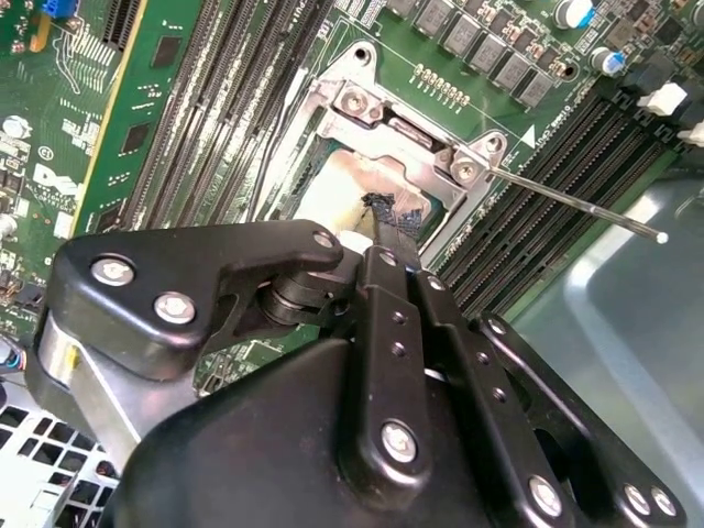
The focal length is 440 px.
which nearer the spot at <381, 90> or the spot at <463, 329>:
The spot at <463, 329>.
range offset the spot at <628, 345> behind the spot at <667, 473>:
28 mm.
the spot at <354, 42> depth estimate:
138 mm.
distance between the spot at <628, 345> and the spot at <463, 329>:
81 mm.
